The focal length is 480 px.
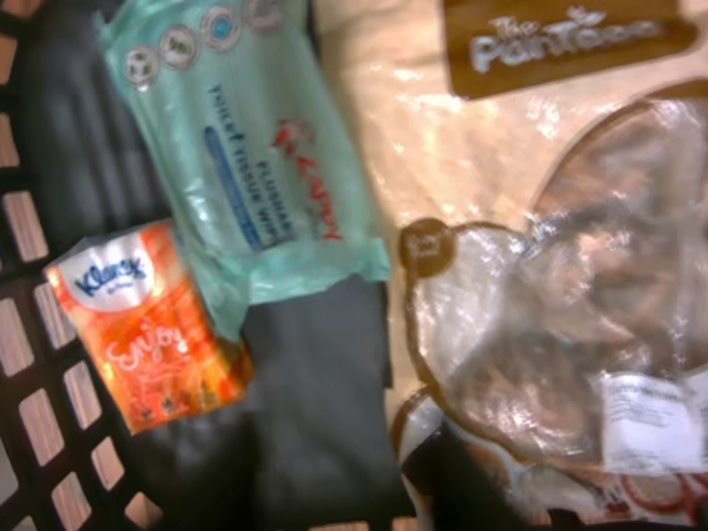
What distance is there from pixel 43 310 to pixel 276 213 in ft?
0.317

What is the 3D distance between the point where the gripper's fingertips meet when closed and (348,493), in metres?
0.139

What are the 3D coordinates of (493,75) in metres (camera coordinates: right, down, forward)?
(0.044, -0.060, 0.155)

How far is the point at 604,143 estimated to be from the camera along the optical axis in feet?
0.510

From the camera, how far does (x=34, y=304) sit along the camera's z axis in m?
0.169

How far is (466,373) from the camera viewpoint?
0.188m

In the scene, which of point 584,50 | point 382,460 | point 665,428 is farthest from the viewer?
point 382,460

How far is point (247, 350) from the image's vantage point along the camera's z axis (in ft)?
0.667

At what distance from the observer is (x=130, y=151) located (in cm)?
18.9

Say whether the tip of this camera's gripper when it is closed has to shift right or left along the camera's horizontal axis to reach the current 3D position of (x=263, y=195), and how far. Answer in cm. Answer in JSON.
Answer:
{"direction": "left", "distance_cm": 2.4}

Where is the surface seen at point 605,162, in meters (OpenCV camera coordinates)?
(0.080, -0.033, 0.158)

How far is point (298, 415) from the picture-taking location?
21.2 cm

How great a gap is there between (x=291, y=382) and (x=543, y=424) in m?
0.102

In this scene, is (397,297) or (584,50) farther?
(397,297)

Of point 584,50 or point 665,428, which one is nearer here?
point 584,50

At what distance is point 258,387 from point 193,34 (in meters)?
0.142

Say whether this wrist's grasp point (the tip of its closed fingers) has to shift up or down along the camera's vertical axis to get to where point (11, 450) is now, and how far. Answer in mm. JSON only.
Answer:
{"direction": "down", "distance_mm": 28}

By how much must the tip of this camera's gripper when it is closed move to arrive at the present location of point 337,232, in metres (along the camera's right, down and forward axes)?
(0.001, -0.046, 0.075)

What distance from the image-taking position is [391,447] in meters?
0.212

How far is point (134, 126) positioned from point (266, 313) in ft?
0.305

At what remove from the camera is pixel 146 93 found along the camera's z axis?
0.159m

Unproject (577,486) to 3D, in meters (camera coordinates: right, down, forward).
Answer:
(0.083, 0.082, 0.182)

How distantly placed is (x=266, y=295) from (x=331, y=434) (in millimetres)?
73

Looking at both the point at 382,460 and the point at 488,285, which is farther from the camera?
the point at 382,460

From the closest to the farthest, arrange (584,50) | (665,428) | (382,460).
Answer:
(584,50) → (665,428) → (382,460)

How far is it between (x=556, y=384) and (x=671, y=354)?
38 millimetres

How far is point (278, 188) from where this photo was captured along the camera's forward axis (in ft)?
0.535
